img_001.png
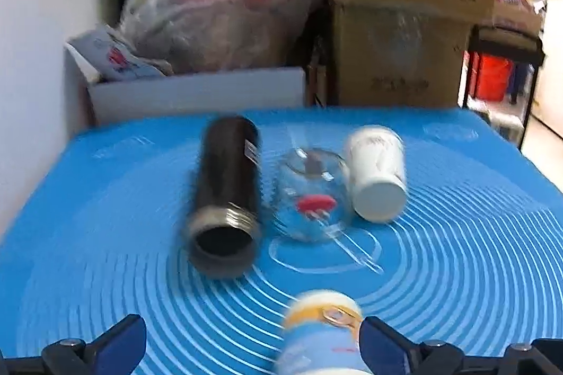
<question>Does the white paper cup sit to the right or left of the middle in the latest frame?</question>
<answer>right</answer>
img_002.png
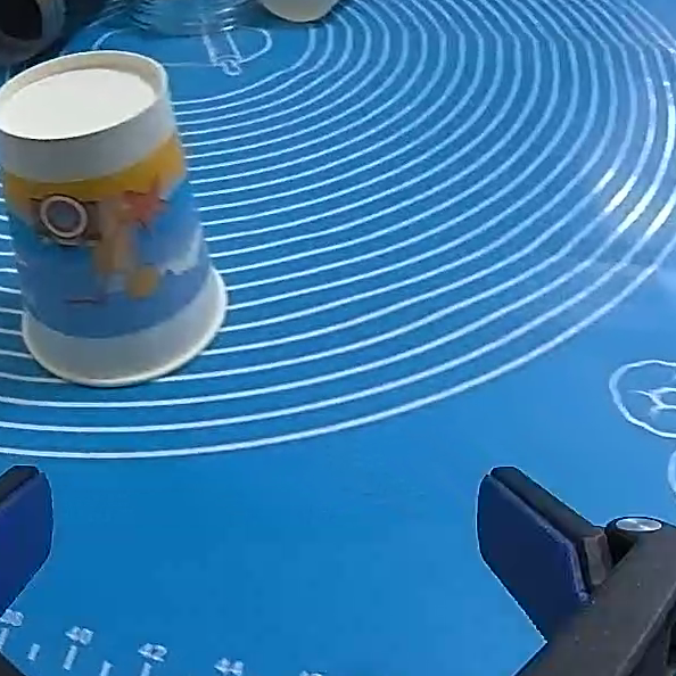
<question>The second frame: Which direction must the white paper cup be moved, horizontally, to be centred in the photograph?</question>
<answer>right</answer>
